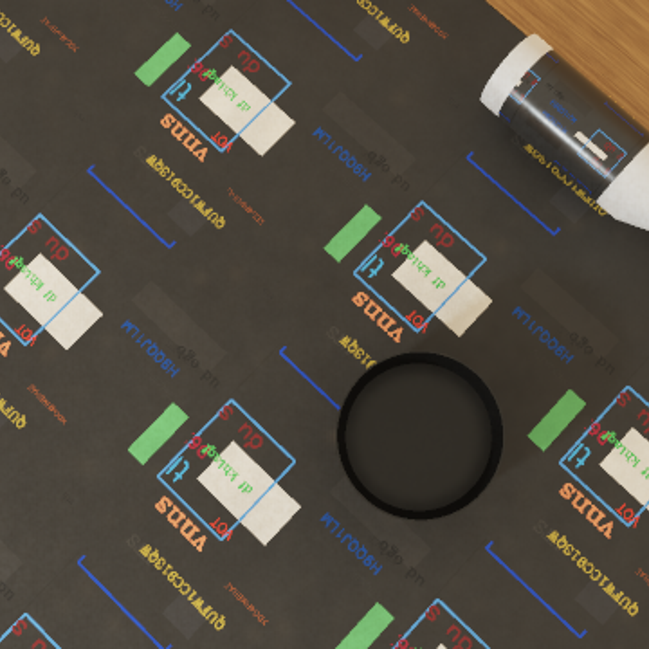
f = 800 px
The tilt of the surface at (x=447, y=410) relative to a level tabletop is 0°.
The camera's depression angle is 80°.
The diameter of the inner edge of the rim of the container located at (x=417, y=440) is 9.2 cm.
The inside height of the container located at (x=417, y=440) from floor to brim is 4.8 cm.
